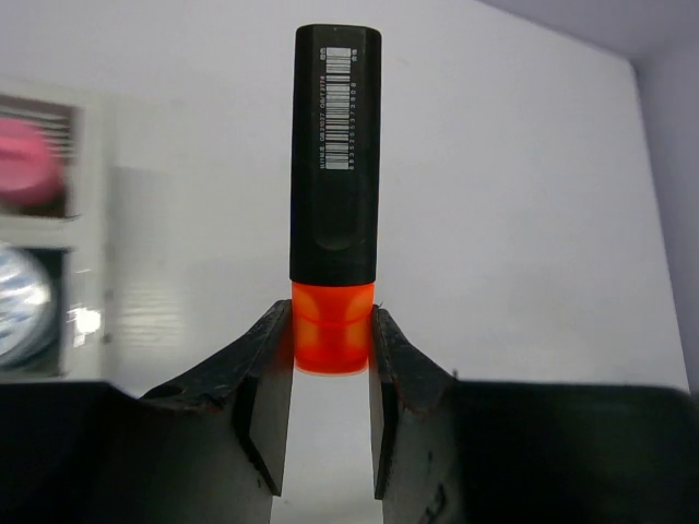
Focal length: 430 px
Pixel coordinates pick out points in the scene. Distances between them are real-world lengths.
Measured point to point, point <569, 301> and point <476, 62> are 372 millimeters apart.
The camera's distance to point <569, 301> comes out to 619 millimeters.
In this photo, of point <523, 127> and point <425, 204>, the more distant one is point <523, 127>.
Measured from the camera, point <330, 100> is 120 millimeters away.
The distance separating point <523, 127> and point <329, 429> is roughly 512 millimeters.
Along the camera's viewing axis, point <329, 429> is 432 millimeters out.
